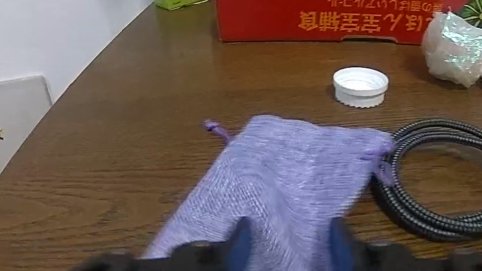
How wide is the white cap at (360,86) where the fingers would close on it, in cm?
4.0 centimetres

From where the camera stands, is the purple pouch at (279,199) or the white cap at (360,86) closer?
the purple pouch

Depth to the worktop at (143,83), please. Give it in cm.
31.6 centimetres

